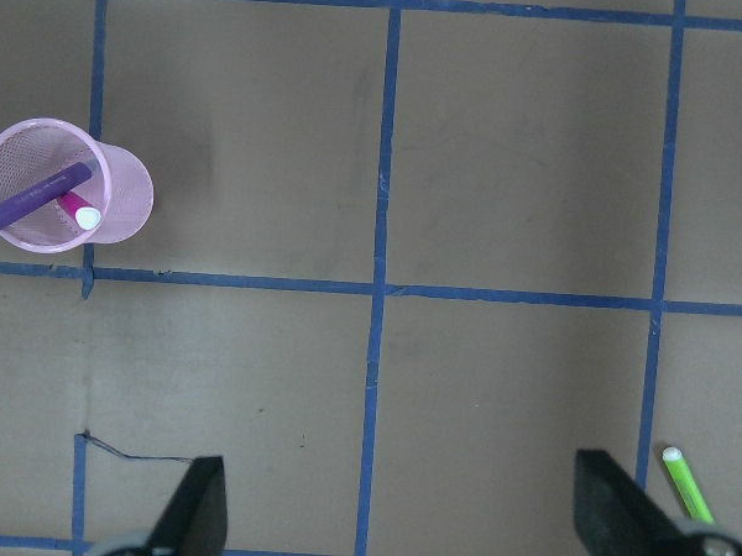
In this picture, the cup near (129, 192) is left of the gripper or right?
Answer: Left.
What left-right and up-down translation of the end effector aligns it with the pink pen near (77, 208), leaving depth alone? Roughly is fine. Say it as you would aloud.
Answer: Left by twenty-one centimetres, up by seven centimetres.
For the tool to point directly at the cup near (129, 192), does it move up or down in the camera picture?
Answer: Up.
Lining up with the purple pen near (30, 198) — what's the left/right and up/down move for the gripper? Roughly is fine. Say it as you would aloud.
Answer: Left by twenty-three centimetres, up by seven centimetres.
What's the forward offset of the purple pen near (30, 198) from the fingertips along the tool axis? Roughly is fine. Say it as you would aloud.
Answer: Twenty-four centimetres.
